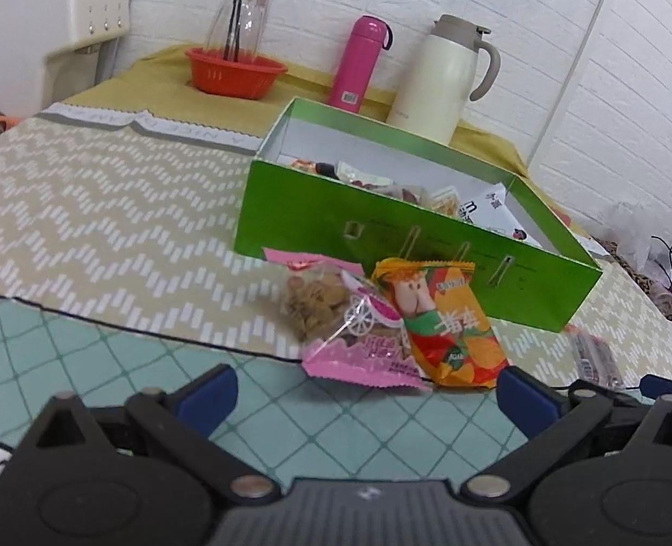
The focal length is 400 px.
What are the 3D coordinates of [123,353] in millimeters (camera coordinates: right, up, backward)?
(-106, -39, -177)

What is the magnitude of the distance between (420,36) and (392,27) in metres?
0.059

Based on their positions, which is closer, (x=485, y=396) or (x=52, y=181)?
(x=485, y=396)

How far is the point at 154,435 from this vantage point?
74mm

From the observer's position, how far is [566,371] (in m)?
0.268

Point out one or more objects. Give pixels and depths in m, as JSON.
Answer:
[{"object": "beige zigzag cloth", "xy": [89, 203], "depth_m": 0.262}, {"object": "orange snack packet", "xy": [441, 322], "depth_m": 0.235}, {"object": "pink biscuit packet", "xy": [343, 334], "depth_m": 0.181}]

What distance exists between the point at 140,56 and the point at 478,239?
78.0 centimetres

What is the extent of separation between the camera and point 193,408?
103 millimetres

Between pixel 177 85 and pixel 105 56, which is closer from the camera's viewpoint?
pixel 177 85

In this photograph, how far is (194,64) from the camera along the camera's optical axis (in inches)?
22.58

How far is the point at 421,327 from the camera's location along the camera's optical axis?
236 millimetres

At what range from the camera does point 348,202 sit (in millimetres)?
246

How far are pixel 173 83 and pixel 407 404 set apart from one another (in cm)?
63.1

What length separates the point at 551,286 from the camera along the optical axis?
28.2cm

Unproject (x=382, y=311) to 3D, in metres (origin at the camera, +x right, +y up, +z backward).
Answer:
(0.023, -0.019, -0.195)

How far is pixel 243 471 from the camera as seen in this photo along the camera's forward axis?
0.065m

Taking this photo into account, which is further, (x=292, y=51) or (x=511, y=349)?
(x=292, y=51)

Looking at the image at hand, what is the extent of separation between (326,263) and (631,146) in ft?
3.538
